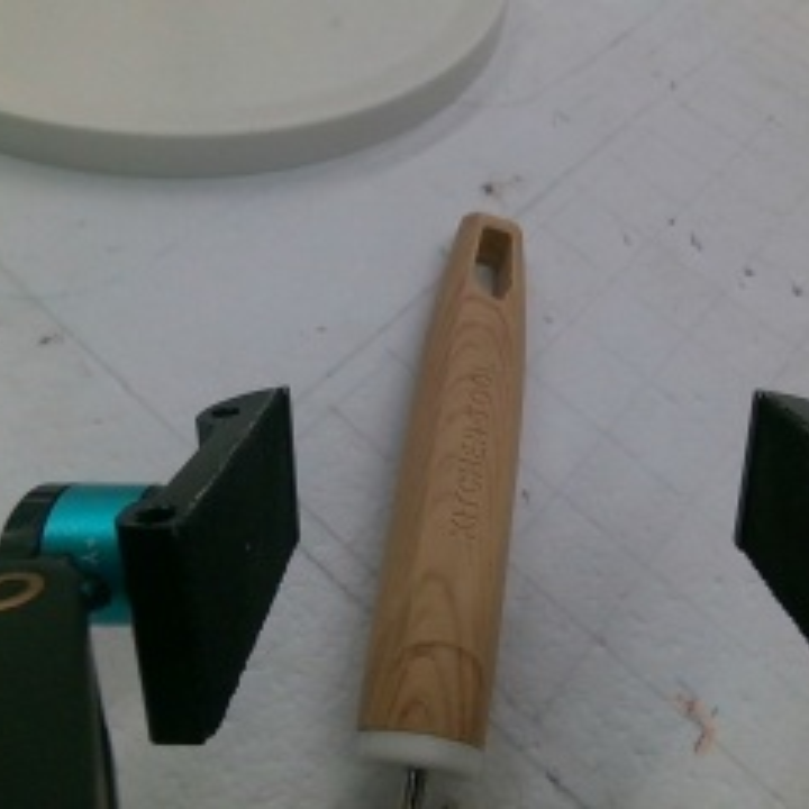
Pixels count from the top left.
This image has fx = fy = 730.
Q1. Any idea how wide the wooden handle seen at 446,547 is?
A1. Something like 21 mm.

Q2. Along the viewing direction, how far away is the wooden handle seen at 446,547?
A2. It's about 127 mm away.

